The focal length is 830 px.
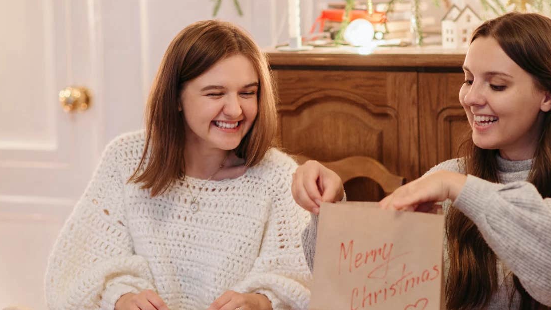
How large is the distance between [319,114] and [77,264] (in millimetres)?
899

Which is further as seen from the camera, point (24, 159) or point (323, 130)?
point (24, 159)

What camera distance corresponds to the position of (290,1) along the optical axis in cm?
257

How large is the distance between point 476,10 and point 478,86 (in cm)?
127

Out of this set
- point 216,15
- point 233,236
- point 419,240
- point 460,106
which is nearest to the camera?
point 419,240

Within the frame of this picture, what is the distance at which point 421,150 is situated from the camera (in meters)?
2.34

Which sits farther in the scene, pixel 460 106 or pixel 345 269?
pixel 460 106

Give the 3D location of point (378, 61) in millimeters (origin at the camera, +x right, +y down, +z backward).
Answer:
(291, -263, -2333)

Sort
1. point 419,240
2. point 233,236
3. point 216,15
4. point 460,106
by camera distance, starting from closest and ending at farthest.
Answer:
point 419,240
point 233,236
point 460,106
point 216,15

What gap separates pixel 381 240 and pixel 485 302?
1.78 ft

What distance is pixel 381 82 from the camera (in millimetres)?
2360

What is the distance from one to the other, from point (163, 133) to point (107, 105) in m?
1.42

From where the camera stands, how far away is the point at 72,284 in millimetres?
1845

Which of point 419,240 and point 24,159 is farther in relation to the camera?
point 24,159

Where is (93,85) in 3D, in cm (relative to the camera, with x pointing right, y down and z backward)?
(-72, -28, -328)

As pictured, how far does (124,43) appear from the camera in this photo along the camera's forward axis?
3235 millimetres

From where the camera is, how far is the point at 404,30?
2.72 metres

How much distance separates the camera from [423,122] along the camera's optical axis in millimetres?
2323

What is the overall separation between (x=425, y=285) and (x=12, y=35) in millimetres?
2657

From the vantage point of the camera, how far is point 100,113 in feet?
10.8

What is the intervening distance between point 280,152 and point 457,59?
0.60 m

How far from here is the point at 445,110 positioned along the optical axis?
7.51ft

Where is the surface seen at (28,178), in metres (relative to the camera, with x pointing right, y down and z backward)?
(-0.99, 0.09, -3.36)
